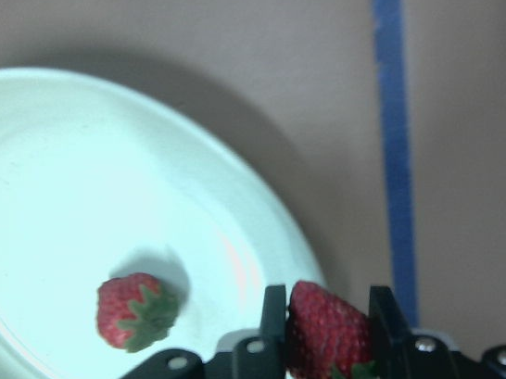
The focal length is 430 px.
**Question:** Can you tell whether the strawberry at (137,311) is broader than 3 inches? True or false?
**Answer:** False

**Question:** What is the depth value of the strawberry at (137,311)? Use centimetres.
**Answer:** 18.9 centimetres

